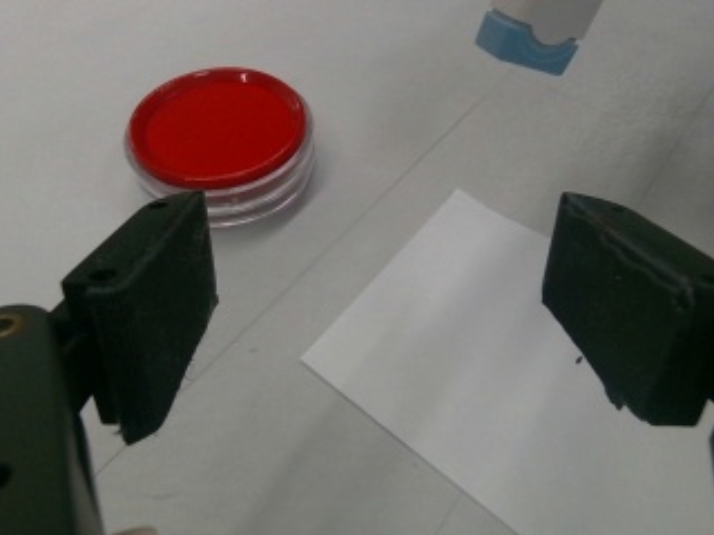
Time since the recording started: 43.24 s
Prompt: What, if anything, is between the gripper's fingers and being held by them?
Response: The gripper is open and isn't holding anything.

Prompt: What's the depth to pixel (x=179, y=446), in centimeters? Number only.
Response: 15.5

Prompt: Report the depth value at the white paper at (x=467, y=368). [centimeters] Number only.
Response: 17.2

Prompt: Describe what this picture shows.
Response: Two dark gripper fingers are open above a pale surface with a round red-topped clear container, a white sheet of paper and part of a blue-and-pale object.

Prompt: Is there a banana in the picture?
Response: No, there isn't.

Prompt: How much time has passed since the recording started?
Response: 43.24 s have passed since the recording started.

